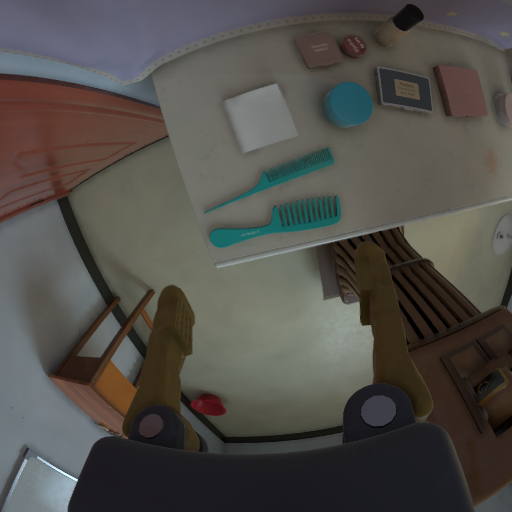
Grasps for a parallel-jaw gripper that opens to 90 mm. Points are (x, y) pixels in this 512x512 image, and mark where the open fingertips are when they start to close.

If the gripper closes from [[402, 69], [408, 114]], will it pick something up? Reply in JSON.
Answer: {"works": true}

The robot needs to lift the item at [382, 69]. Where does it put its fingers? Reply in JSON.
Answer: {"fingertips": [[400, 66], [406, 116]]}

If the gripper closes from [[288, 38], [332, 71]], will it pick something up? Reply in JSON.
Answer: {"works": true}

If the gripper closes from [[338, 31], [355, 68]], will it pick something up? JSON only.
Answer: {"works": true}

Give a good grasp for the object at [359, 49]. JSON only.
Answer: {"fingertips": [[309, 30], [325, 71]]}

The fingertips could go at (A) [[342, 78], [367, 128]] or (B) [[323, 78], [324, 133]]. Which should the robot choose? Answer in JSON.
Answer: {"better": "A", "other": "slips"}

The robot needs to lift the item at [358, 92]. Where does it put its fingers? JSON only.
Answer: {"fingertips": [[328, 83], [359, 131]]}

